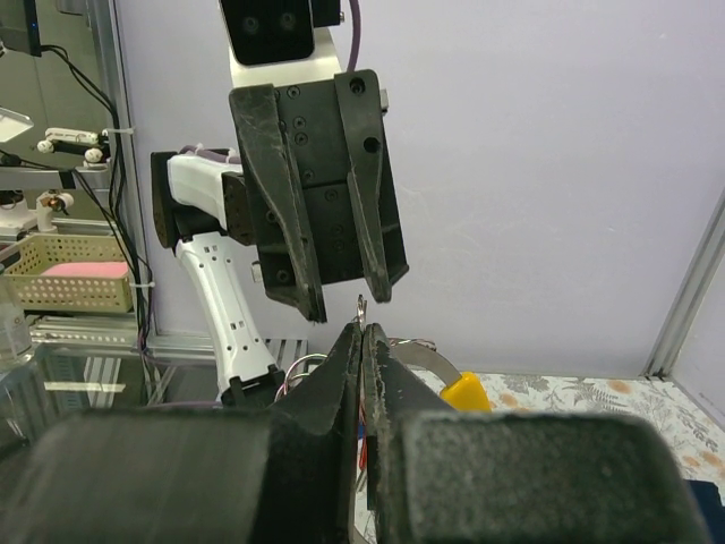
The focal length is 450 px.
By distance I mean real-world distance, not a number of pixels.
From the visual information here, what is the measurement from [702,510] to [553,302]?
396mm

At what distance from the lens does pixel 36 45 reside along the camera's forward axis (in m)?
0.48

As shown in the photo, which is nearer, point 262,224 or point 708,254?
point 262,224

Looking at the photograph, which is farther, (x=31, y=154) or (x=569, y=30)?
(x=31, y=154)

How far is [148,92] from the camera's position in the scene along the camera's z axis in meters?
0.66

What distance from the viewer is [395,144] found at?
0.72 m

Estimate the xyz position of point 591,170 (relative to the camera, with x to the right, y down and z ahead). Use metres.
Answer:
(0.382, -0.180, 0.745)

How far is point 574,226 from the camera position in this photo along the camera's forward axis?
2.584ft

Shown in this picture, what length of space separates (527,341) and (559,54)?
51.7 centimetres

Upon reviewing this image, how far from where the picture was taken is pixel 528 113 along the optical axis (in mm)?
703

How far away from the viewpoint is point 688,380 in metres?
0.86

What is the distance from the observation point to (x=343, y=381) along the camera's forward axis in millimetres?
94

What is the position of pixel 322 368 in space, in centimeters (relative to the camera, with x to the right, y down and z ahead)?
(-1.0, 2.1, 10.2)

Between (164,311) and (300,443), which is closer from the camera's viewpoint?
(300,443)

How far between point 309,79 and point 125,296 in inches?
31.07

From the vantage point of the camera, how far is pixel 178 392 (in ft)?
2.56

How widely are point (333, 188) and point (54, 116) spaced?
241.4cm
